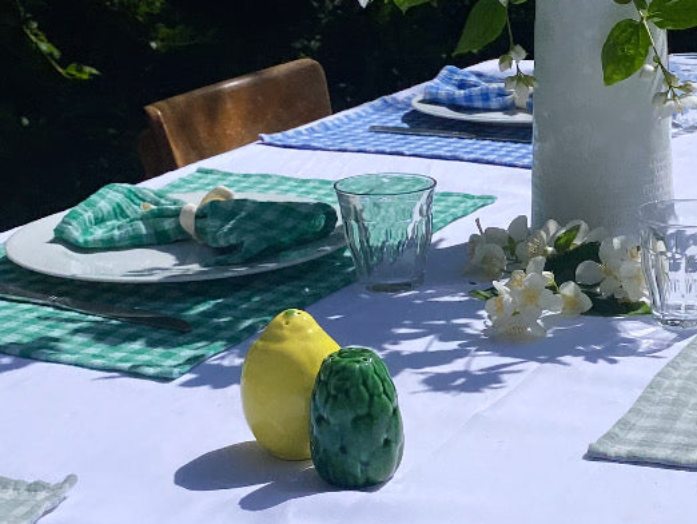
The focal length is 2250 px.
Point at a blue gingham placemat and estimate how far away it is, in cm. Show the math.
Location: (406, 135)
Edges: (262, 135), (532, 145)
Apparent size = sqrt((532 - 262)**2 + (145 - 135)**2) = 270 px
Physical size ~ 27.1 cm
Depth = focal length * physical size / apparent size = 2250 * 27.1 / 270 = 225.8 cm
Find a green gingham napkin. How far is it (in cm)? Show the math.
Location: (202, 223)
Edges: (62, 219), (335, 223)
Apparent size = sqrt((335 - 62)**2 + (223 - 219)**2) = 273 px
Physical size ~ 21.6 cm
Depth = focal length * physical size / apparent size = 2250 * 21.6 / 273 = 178.0 cm
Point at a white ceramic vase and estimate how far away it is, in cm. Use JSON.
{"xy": [593, 120], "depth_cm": 170.3}
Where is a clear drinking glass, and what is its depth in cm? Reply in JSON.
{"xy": [689, 258], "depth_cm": 159.4}
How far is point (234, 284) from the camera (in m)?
1.749
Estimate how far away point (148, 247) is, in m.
1.784
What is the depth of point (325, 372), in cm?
134.6
